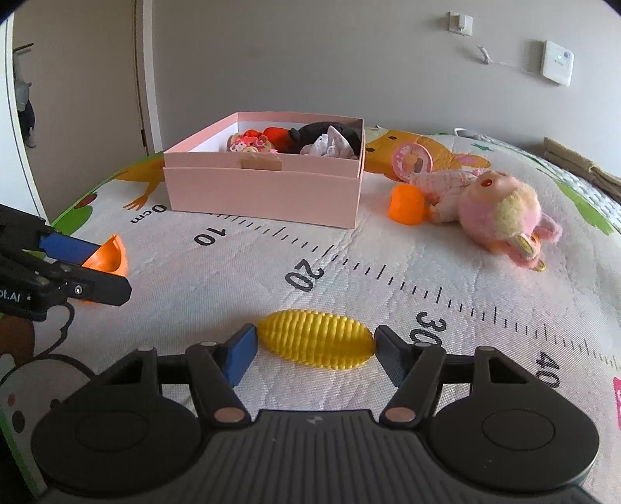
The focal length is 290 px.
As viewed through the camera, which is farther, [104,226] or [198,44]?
[198,44]

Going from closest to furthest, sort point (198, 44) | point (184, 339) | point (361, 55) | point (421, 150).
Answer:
point (184, 339) < point (421, 150) < point (361, 55) < point (198, 44)

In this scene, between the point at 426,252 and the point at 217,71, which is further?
the point at 217,71

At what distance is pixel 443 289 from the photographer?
21.8cm

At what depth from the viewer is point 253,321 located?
0.19 m

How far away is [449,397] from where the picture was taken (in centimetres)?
13.3

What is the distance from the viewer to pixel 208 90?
3.771 ft

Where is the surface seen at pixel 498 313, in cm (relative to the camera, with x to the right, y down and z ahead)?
(14.5, 3.8, 19.9)

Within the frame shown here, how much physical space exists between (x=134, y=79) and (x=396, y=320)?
1713mm

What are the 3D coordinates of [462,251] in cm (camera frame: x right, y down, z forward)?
(13.9, -1.3, 25.6)

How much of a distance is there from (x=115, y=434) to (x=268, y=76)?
1.31 m

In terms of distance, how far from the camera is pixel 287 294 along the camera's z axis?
0.683 ft

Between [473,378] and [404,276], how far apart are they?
16.2 cm

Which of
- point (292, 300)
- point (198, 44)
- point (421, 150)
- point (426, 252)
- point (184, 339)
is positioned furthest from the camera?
point (198, 44)

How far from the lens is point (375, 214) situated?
0.30 meters

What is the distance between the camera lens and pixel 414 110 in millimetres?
947

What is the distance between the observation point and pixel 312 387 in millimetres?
155

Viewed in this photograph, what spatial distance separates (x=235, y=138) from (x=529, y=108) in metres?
1.07

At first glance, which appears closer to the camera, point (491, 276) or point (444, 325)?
point (444, 325)

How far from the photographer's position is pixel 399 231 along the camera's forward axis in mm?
276

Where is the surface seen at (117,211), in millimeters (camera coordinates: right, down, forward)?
(-246, -66, 295)

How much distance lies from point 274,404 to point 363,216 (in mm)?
208

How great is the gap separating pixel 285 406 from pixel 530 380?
12.1 cm
